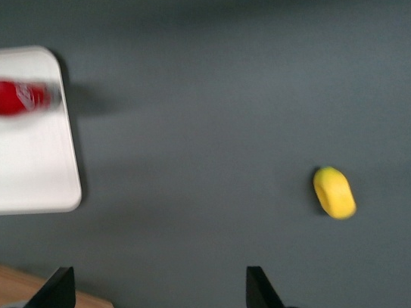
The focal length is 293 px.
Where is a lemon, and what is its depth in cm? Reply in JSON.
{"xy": [333, 192], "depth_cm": 43.1}
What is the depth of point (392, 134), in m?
0.452
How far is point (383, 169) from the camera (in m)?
0.468
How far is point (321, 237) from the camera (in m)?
0.508
